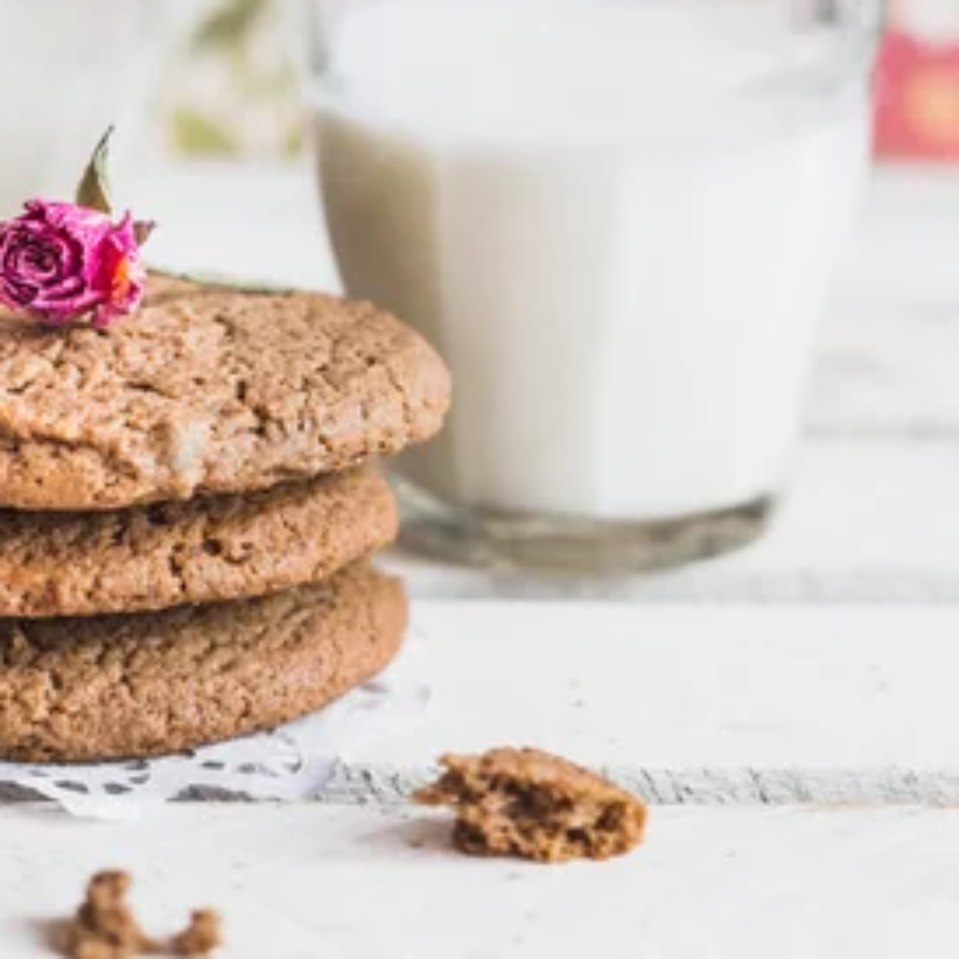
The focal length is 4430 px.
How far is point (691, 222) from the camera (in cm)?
59.2
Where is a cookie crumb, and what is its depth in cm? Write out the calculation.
Location: (537, 806)
Endpoints: (418, 792), (645, 824)
Span in pixels = √((645 − 418)² + (824 − 792)²) = 229 px
Real span ≈ 2.7 cm
Distance from the camera = focal length × real span ÷ span in pixels = 4430 × 2.7 ÷ 229 = 52.2 cm
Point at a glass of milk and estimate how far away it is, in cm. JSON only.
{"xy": [589, 152], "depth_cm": 58.8}
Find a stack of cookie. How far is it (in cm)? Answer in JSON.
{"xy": [103, 523], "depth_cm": 53.0}
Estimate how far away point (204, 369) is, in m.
0.54
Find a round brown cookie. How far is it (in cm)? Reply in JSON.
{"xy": [89, 670], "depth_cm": 53.0}
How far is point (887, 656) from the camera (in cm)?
57.4
